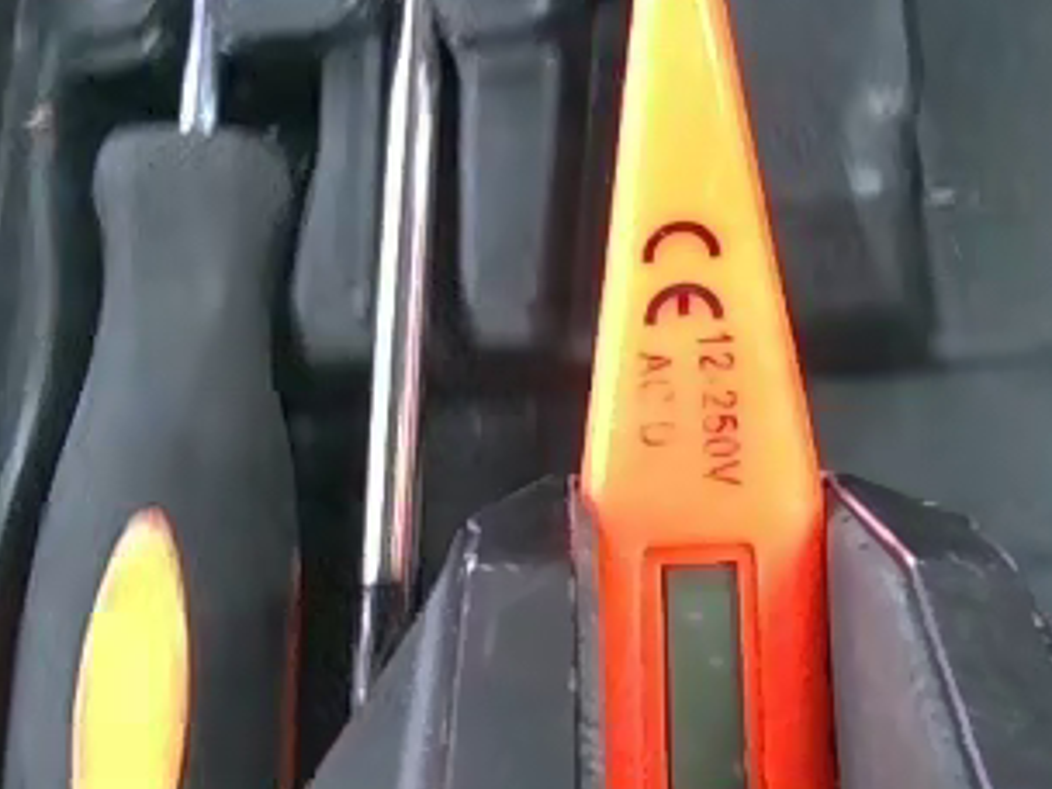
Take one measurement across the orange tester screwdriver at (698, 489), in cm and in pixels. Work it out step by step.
Real size: about 1.6 cm
Edge pixels: (583, 493), (821, 486)
Size in pixels = sqrt((821 - 583)^2 + (493 - 486)^2) = 238 px
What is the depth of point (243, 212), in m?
0.127
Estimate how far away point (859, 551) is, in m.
0.085
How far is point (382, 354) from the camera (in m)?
0.122
